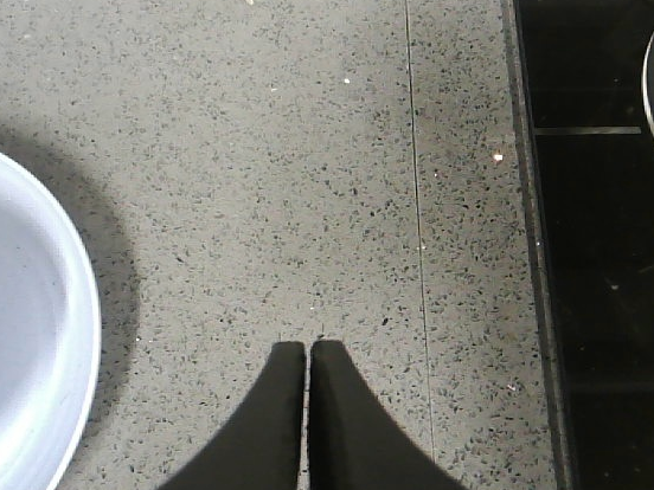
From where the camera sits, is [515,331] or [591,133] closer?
[515,331]

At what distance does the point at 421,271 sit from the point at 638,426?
0.116m

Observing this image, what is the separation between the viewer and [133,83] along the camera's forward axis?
0.325m

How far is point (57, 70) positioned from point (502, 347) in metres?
0.282

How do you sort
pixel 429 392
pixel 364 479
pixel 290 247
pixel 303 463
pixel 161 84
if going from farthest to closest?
pixel 161 84 > pixel 290 247 > pixel 429 392 > pixel 303 463 > pixel 364 479

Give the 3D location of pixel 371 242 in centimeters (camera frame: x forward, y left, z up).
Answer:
(29.8, -2.3, 0.1)

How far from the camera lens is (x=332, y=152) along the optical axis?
31.3 cm

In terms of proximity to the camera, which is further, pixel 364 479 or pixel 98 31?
pixel 98 31

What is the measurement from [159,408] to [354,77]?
0.202 meters

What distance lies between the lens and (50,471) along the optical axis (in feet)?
0.829

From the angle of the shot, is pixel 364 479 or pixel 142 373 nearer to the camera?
pixel 364 479

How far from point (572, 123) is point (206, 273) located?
0.206 meters

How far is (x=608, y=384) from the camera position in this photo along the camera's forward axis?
27.3 centimetres

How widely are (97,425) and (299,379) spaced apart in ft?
0.689

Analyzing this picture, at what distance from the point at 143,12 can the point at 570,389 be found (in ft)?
0.999

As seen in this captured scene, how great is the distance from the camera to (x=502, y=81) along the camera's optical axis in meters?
0.324

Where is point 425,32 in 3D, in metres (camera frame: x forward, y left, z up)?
(0.334, -0.056, 0.121)

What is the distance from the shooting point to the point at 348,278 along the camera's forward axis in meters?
0.292

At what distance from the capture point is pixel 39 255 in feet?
0.940

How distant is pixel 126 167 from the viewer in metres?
0.310

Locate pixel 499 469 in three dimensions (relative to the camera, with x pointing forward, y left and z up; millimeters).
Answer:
(267, -77, -101)

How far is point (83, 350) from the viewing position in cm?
26.7

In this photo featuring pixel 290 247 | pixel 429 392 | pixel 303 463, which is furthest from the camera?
pixel 290 247
